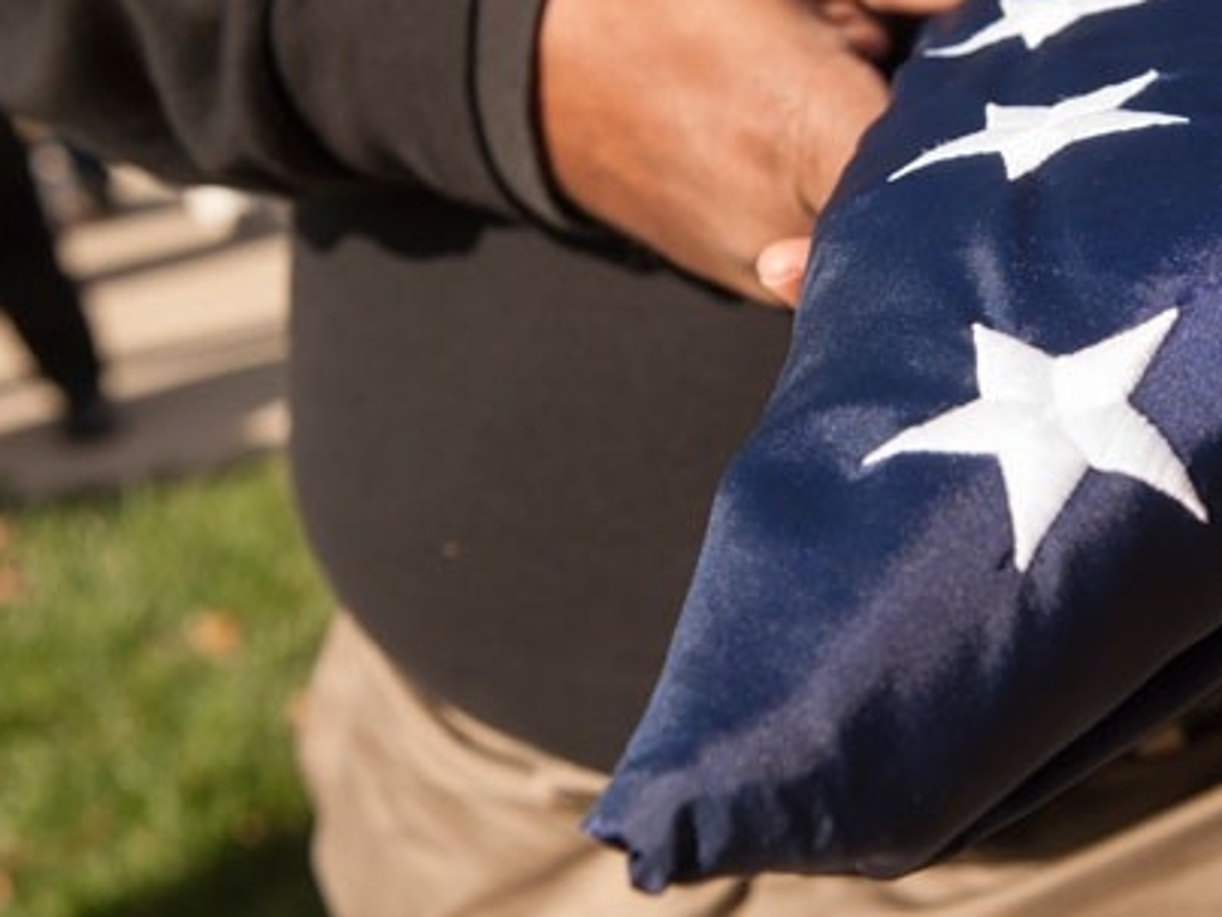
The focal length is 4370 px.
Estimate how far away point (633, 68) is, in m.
1.102
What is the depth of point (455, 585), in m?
1.269
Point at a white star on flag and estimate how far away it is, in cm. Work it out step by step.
Location: (1057, 425)
Opposite edges: (863, 458), (1147, 419)
Apparent size = √((1147 − 863)² + (458 − 419)²) = 287 px
Real size ≈ 6.1 cm
Depth = focal length × real size / apparent size = 4370 × 6.1 / 287 = 92.9 cm
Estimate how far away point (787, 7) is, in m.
1.093
